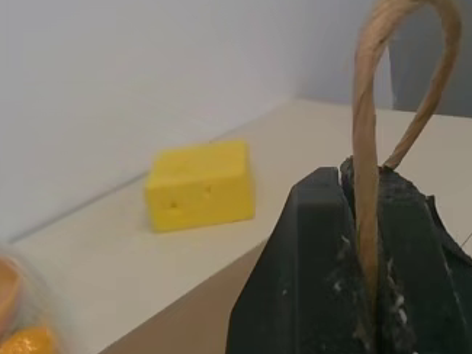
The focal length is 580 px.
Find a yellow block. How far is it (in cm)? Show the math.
Position in the image: (202, 186)
Endpoints: (144, 194), (253, 177)
Span in pixels = √((253 − 144)² + (194 − 177)²) = 110 px
True span ≈ 10.3 cm
Depth = focal length × true span / span in pixels = 580 × 10.3 / 110 = 54.3 cm
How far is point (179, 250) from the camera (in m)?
0.519
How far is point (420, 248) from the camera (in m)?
0.067
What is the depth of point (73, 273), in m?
0.509
